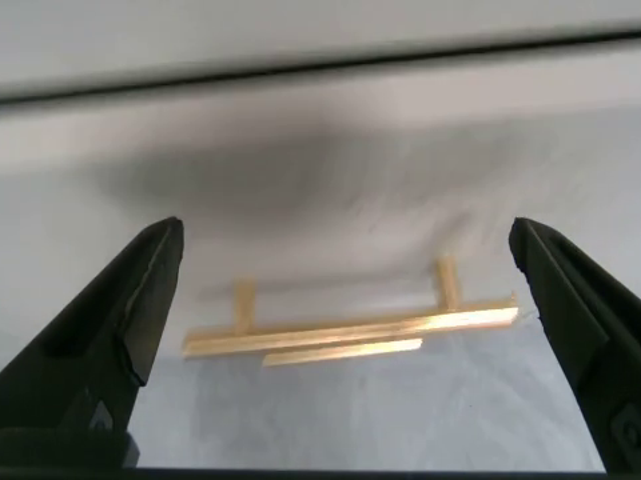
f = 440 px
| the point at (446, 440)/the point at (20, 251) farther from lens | point at (446, 440) |
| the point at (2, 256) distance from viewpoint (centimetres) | 18.8 |
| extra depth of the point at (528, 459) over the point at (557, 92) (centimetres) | 45.5 |
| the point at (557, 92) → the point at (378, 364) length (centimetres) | 57.0 |
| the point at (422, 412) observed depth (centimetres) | 62.4 |
